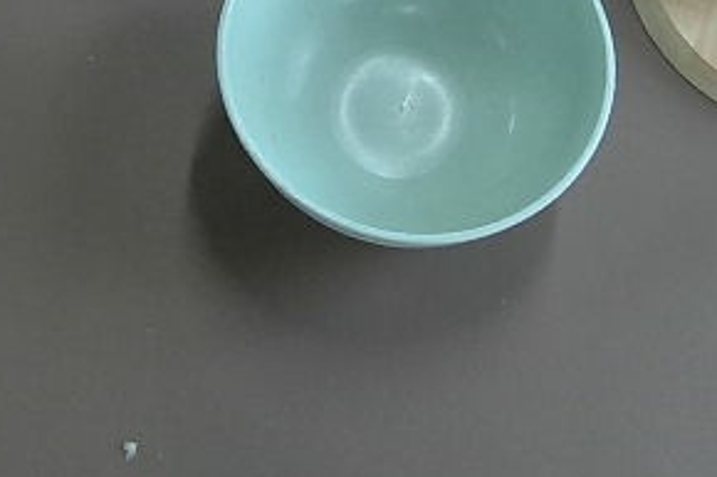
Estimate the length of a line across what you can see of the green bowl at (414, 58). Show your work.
Physical size ≈ 13.3 cm
Opposite edges: (218, 64), (614, 64)
Size in pixels = 614 - 218 = 396 px
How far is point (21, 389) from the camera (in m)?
0.393
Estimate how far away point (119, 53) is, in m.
0.440
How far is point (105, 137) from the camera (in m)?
0.427
